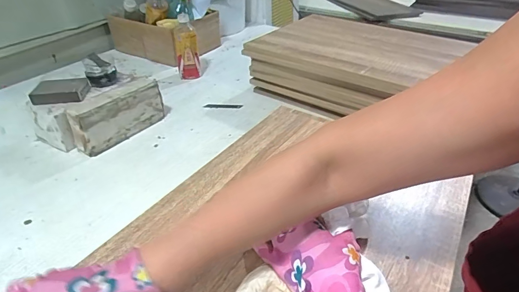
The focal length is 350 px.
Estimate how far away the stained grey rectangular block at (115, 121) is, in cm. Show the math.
Opposite edges: (73, 135), (161, 96)
Real size ≈ 22.0 cm
Size in pixels = √((161 − 73)² + (135 − 96)²) = 96 px
Depth = focal length × real size ÷ size in pixels = 350 × 22.0 ÷ 96 = 80.2 cm
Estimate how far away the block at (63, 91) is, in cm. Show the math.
Opposite edges: (28, 93), (90, 89)
Real size ≈ 13.5 cm
Size in pixels = √((90 − 28)² + (93 − 89)²) = 62 px
Depth = focal length × real size ÷ size in pixels = 350 × 13.5 ÷ 62 = 76.2 cm
